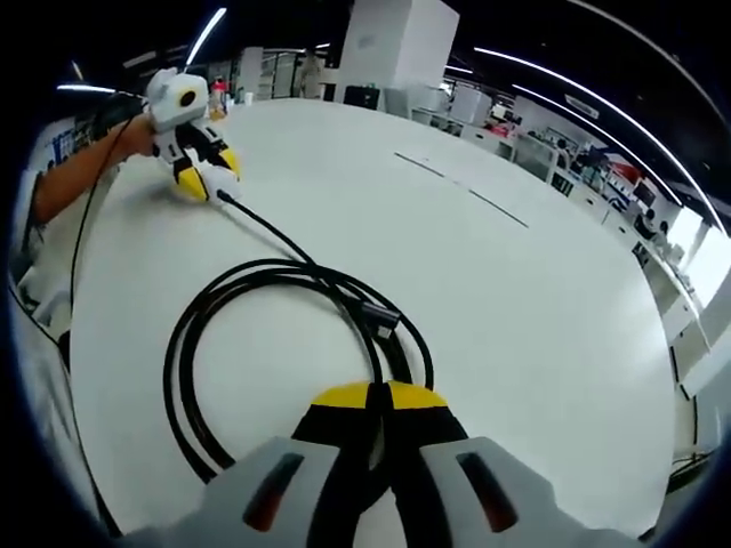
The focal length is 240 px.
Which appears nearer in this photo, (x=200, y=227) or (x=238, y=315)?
(x=238, y=315)

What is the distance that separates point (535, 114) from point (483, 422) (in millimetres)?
7010

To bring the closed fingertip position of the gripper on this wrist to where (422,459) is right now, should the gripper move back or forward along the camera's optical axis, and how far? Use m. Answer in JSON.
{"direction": "back", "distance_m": 0.076}

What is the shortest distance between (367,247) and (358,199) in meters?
0.093

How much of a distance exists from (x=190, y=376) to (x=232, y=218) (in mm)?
170

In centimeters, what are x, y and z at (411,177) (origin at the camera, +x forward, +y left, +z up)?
(36.9, -5.4, 16.6)

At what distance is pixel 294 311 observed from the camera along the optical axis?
154 millimetres

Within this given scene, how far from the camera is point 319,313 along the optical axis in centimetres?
15.8

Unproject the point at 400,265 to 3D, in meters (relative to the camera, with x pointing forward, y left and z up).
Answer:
(0.207, -0.018, 0.012)

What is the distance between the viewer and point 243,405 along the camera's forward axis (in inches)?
4.06

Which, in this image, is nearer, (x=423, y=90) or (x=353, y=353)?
(x=353, y=353)

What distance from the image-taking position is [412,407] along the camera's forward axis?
0.083m

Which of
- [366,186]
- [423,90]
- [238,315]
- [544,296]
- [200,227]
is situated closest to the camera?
[238,315]

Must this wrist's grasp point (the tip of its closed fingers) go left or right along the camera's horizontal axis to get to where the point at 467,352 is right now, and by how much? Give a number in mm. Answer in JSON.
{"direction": "right", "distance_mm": 51}

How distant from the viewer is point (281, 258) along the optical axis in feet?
0.561

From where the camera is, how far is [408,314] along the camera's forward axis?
17.0 cm

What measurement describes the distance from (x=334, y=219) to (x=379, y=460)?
21.3 centimetres

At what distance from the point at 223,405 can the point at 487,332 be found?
0.612 ft

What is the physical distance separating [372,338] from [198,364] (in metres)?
0.115

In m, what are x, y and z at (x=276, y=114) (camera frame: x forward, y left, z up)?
(0.734, 0.406, 0.654)

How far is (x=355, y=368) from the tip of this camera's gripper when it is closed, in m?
0.026

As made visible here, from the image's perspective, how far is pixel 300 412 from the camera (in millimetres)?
109

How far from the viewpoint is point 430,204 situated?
0.306m

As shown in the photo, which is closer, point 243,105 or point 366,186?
point 366,186

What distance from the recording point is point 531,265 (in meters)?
0.257

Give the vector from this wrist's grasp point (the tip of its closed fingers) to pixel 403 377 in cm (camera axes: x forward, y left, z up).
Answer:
(0.7, -0.3, -0.3)

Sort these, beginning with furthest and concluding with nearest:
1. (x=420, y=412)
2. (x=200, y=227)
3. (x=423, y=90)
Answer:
(x=423, y=90) → (x=200, y=227) → (x=420, y=412)
